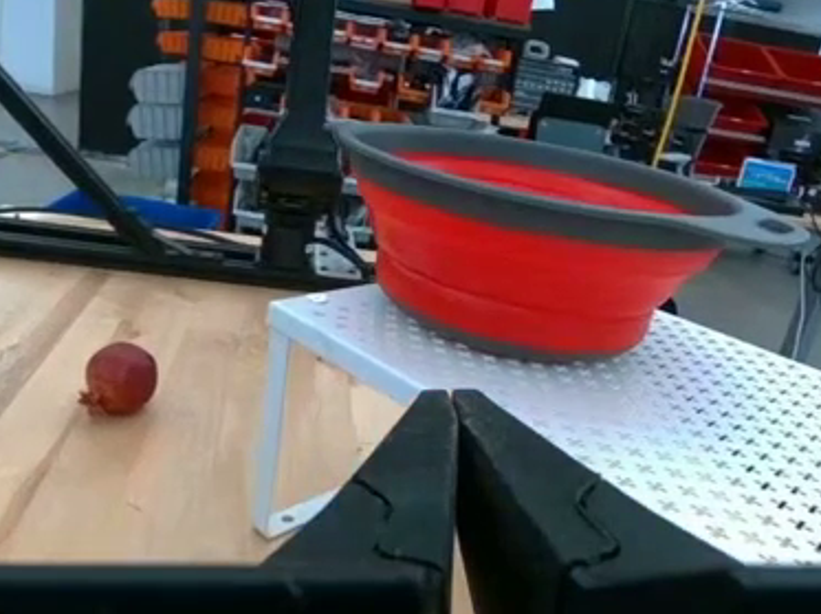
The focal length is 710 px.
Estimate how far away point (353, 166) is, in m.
0.324
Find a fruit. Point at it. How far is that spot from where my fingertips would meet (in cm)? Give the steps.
Where the fingertips would meet: pixel (446, 417), depth ≈ 10.9 cm
Fruit: pixel (122, 370), depth ≈ 47.0 cm
Ahead = object depth − fingertip depth = 47.0 − 10.9 = 36.1 cm
Right of the fingertips ≈ -18.0 cm
Down from the fingertips ≈ 3.1 cm
Distance = √(ahead² + right² + down²) = √(36.1² + (-18.0)² + 3.1²) = 40.5 cm
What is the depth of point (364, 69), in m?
2.291
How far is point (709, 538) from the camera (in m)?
0.219
